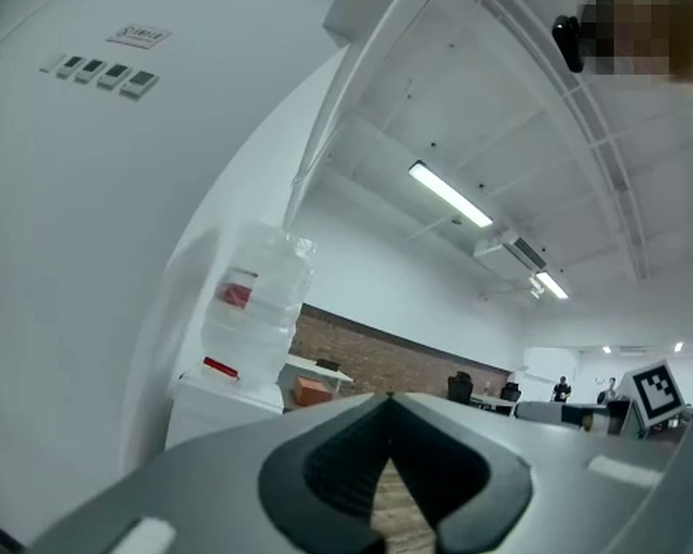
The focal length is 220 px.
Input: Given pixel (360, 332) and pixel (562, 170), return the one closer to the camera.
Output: pixel (562, 170)
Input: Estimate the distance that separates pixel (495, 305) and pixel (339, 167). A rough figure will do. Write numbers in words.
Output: twelve feet
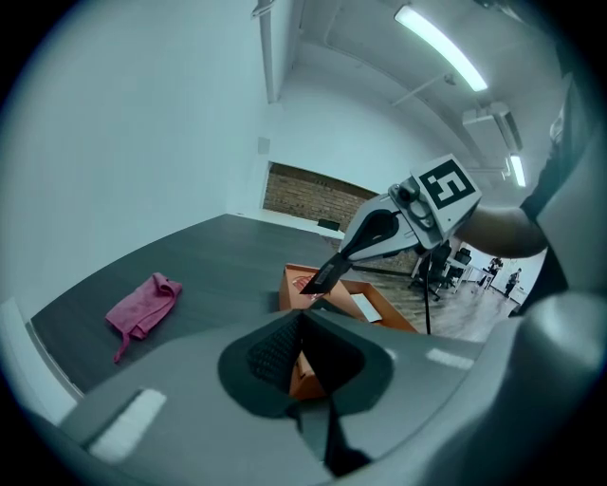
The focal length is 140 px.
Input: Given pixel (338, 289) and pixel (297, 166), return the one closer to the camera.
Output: pixel (338, 289)
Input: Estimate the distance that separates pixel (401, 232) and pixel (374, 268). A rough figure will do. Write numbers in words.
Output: nine feet
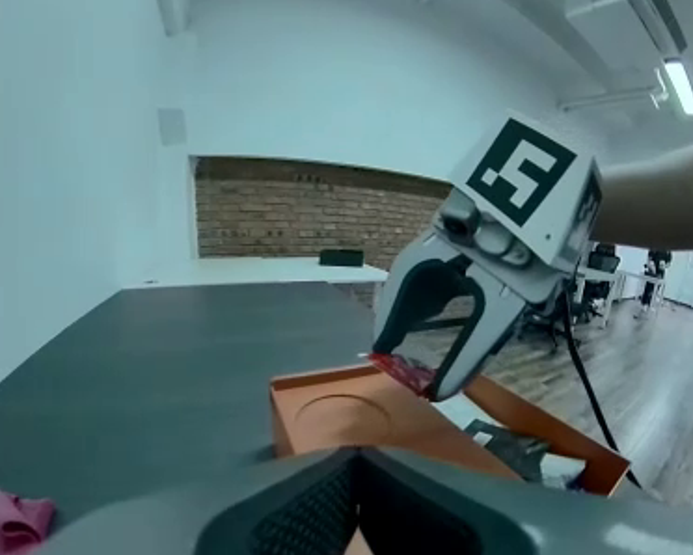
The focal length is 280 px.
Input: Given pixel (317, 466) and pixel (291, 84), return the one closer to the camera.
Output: pixel (317, 466)
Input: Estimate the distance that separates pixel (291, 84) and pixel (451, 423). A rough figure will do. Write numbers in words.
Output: six feet
